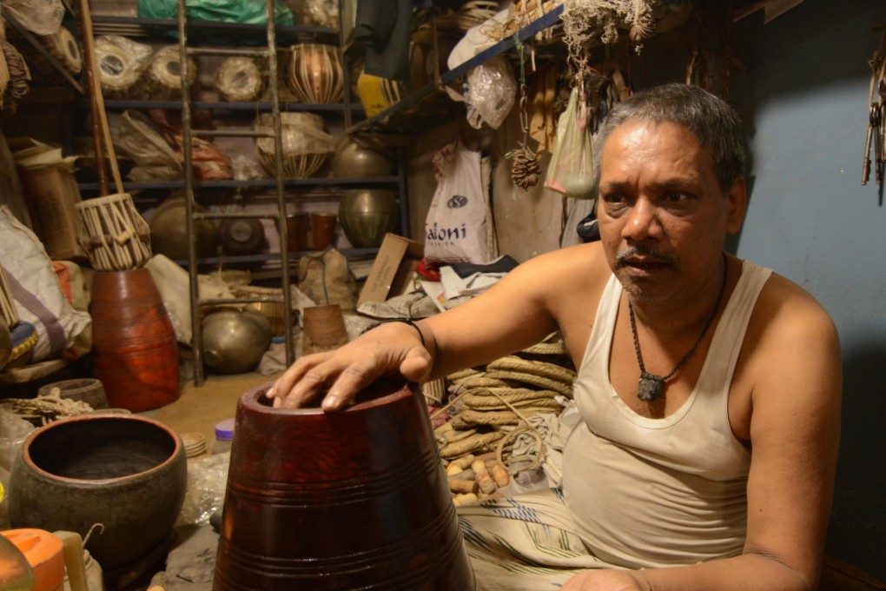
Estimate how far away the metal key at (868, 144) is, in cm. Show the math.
Opposite edges: (874, 103), (863, 185)
True size ≈ 21.9 cm
Apparent size = √((874 - 863)² + (185 - 103)²) = 83 px
Focal length ≈ 610 px
Distance from the camera = focal length × true size / apparent size = 610 × 21.9 / 83 = 161.0 cm
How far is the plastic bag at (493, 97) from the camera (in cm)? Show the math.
Opposite edges: (496, 57), (496, 129)
True size ≈ 37.7 cm
Apparent size = 129 - 57 = 72 px
Distance from the camera = focal length × true size / apparent size = 610 × 37.7 / 72 = 319.4 cm
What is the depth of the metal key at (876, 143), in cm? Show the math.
Opposite edges: (876, 101), (876, 183)
True size ≈ 21.5 cm
Apparent size = 183 - 101 = 82 px
Distance from the camera = focal length × true size / apparent size = 610 × 21.5 / 82 = 159.9 cm
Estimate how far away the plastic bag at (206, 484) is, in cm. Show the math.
Opposite edges: (213, 454), (199, 525)
True size ≈ 29.3 cm
Apparent size = √((213 - 199)² + (525 - 454)²) = 72 px
Distance from the camera = focal length × true size / apparent size = 610 × 29.3 / 72 = 248.2 cm
